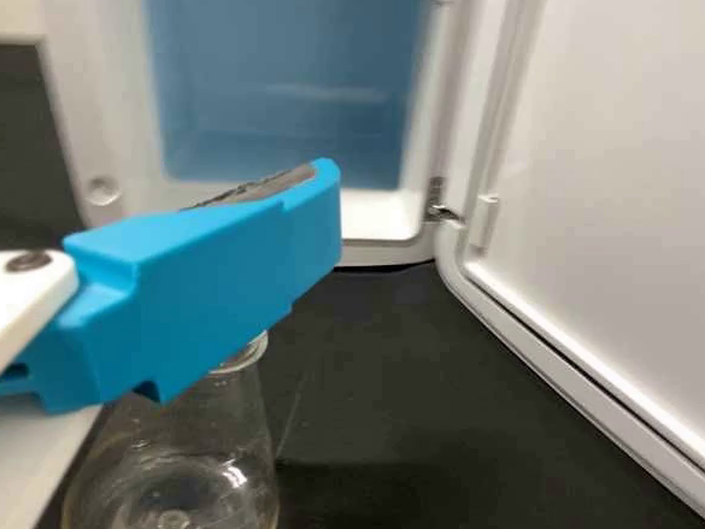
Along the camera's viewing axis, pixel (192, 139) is 19.5 inches out.
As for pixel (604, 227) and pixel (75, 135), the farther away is pixel (75, 135).
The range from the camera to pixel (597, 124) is 9.9 inches.
